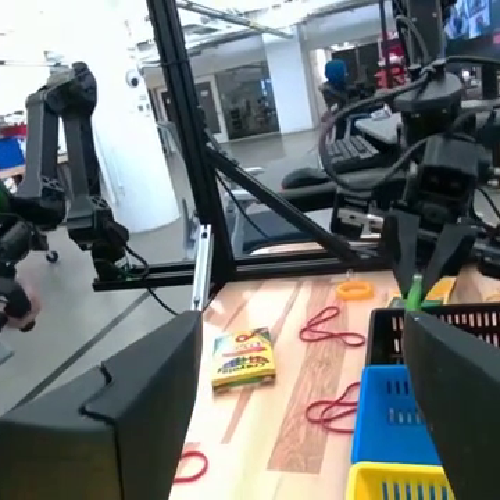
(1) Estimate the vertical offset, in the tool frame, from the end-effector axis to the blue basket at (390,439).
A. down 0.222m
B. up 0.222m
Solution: A
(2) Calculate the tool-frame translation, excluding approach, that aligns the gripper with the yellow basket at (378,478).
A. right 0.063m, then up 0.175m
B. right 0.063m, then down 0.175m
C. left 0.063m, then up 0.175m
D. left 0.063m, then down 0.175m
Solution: B
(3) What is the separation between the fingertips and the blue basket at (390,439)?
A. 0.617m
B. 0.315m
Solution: B
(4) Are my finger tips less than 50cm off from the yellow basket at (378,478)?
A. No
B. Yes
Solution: B
